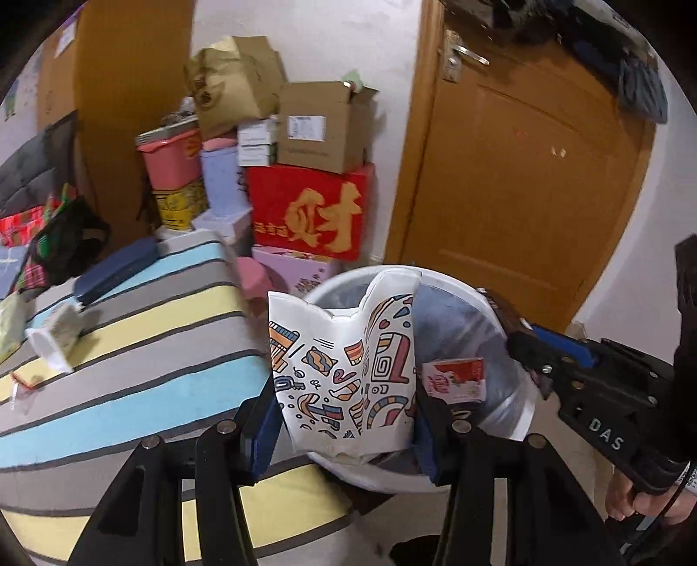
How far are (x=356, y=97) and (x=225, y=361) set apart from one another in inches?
26.21

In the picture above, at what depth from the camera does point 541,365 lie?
11.8 cm

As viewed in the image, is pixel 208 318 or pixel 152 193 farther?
pixel 152 193

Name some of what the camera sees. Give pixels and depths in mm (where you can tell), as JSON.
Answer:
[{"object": "small carton", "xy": [57, 335]}, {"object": "striped sheet", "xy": [131, 362], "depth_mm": 187}, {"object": "dark blue case", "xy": [118, 270], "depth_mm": 250}, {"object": "red-and-white carton", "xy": [455, 377], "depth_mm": 265}, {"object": "wooden door", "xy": [523, 174], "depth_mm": 624}, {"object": "white trash bin", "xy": [519, 418], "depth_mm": 172}]

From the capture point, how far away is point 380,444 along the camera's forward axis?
90 mm

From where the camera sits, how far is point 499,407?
22.1 cm

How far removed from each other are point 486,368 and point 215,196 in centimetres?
95.5

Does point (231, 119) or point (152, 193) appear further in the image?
point (152, 193)

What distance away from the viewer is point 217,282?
0.274 metres

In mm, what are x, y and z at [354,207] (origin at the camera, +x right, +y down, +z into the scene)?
(27, -291, 763)

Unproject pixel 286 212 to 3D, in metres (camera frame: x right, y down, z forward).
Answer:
(-0.193, -0.303, 0.825)

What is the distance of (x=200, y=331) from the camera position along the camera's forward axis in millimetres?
223

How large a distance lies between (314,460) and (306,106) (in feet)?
2.506

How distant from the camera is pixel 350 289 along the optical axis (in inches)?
11.41

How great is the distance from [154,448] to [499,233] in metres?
0.975

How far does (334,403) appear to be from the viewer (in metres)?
0.090

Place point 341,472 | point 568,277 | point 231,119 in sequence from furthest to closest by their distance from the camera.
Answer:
point 568,277 > point 231,119 > point 341,472

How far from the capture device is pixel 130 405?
158 millimetres
